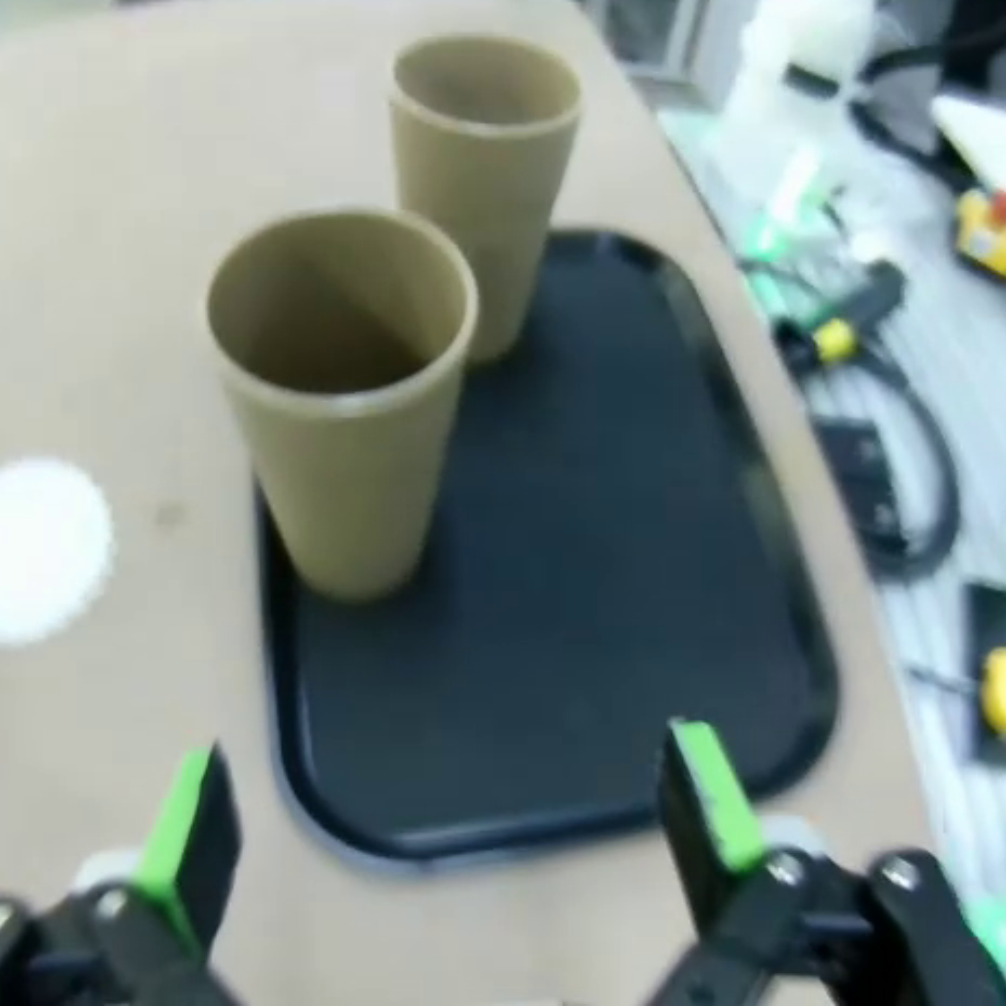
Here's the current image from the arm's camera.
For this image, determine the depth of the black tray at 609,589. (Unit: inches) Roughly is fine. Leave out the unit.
14
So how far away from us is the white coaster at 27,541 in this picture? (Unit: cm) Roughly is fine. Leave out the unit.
38
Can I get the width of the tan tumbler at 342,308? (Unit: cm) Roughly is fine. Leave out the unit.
7
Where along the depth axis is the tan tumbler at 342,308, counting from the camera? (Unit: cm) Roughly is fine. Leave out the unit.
29
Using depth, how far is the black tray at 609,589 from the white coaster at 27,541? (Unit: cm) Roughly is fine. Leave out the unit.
29
